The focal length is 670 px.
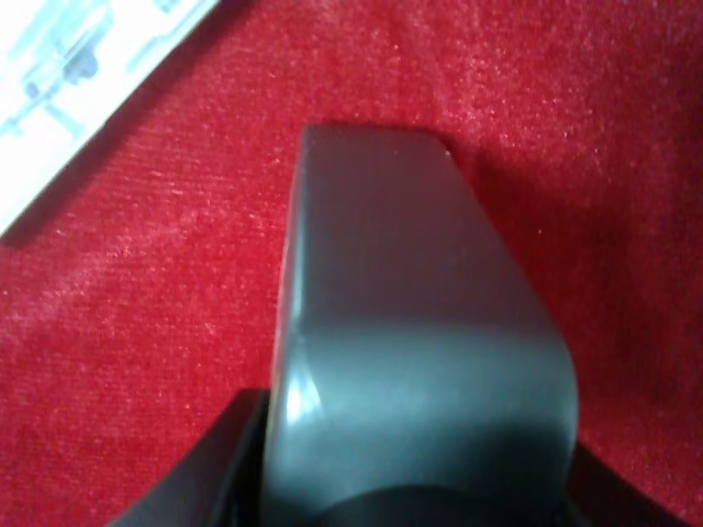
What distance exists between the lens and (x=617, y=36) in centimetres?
15.6

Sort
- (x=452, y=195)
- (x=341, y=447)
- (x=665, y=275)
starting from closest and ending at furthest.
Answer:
(x=341, y=447)
(x=452, y=195)
(x=665, y=275)

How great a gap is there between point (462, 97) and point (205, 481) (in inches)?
4.43

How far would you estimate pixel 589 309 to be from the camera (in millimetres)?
193

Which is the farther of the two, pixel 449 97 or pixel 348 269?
pixel 449 97

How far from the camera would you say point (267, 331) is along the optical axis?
19.2cm

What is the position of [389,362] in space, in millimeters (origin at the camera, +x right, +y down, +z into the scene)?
(4, 11, 76)

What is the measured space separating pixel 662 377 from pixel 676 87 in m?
0.09

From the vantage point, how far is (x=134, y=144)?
0.535 ft

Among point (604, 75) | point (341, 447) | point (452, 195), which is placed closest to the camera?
point (341, 447)

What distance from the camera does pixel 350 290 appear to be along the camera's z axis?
8.5 cm

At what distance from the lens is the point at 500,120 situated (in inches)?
6.45

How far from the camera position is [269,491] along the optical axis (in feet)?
0.27

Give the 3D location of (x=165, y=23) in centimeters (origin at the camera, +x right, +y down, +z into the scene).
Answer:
(-3.9, -5.0, 14.1)

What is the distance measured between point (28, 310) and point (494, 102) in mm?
136

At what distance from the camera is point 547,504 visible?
8.0cm

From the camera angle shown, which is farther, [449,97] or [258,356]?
[258,356]

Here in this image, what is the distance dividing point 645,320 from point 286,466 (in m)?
0.15

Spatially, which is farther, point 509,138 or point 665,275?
point 665,275

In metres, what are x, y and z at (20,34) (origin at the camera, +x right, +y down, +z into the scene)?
(-0.069, -0.048, 0.140)

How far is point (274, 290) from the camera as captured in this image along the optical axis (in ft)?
0.61

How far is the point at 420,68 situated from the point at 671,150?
0.07 metres
